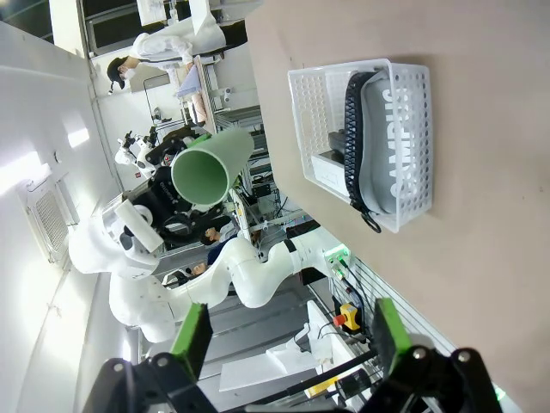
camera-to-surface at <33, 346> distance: 1.57 m
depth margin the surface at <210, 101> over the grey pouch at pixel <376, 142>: 1.63 m
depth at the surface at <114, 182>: 5.17 m
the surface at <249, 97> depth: 3.02 m
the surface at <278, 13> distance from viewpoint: 0.64 m
